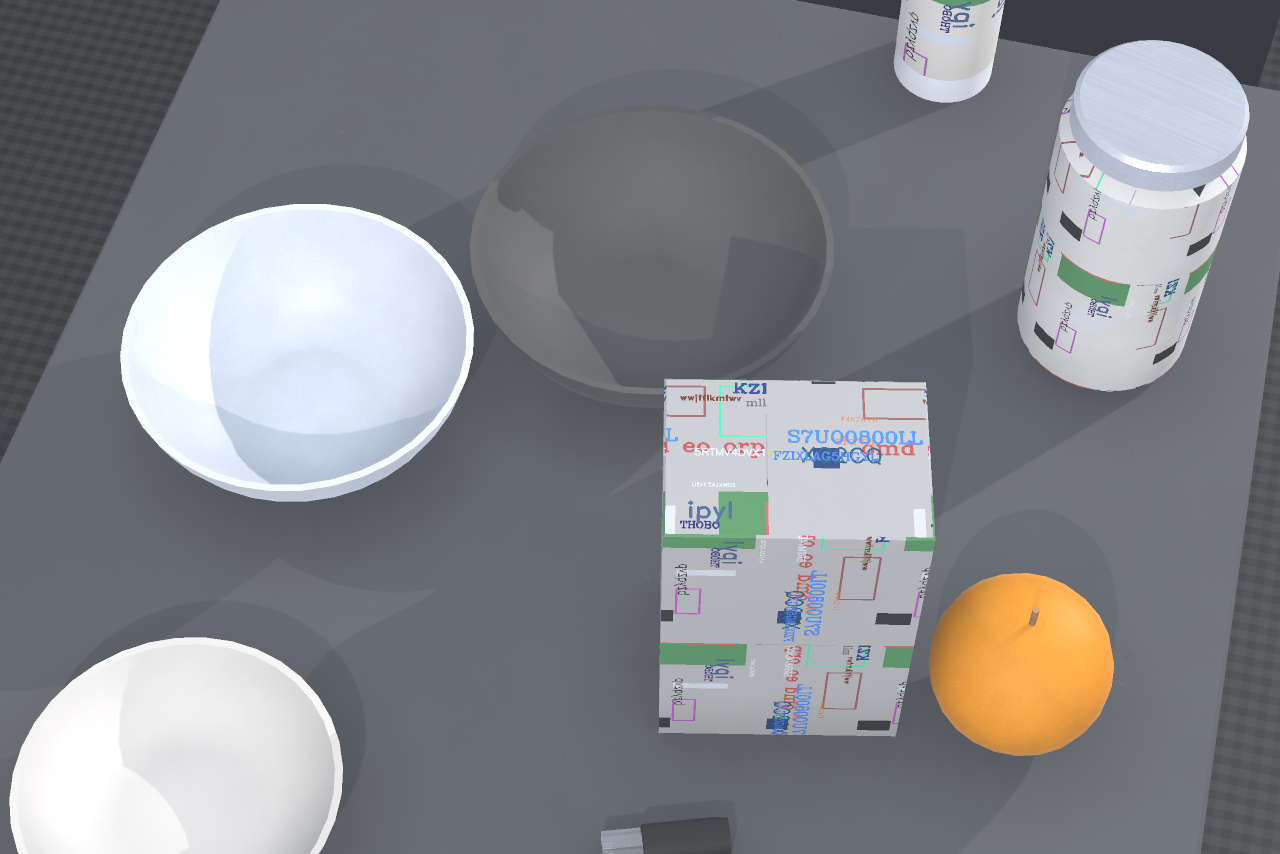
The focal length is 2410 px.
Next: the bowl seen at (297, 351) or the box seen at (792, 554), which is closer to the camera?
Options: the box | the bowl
the box
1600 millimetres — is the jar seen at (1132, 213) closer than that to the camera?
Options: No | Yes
Yes
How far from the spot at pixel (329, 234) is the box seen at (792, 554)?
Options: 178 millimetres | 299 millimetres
299 millimetres
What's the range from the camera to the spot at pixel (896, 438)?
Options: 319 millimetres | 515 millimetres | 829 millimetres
829 millimetres
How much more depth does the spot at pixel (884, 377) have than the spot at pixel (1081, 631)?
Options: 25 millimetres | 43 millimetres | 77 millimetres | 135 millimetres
135 millimetres
